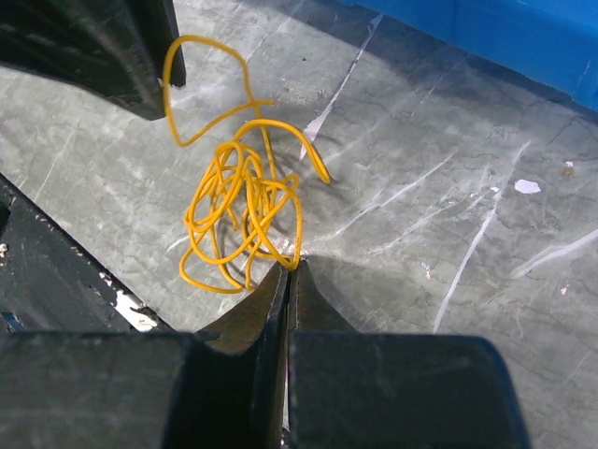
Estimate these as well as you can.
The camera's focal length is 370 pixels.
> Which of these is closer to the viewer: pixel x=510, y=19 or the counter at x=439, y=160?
pixel x=510, y=19
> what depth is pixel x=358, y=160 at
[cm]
roughly 15.5 centimeters
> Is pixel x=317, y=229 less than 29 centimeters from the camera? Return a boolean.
true
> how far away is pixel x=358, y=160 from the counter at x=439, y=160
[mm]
roughly 32 millimeters
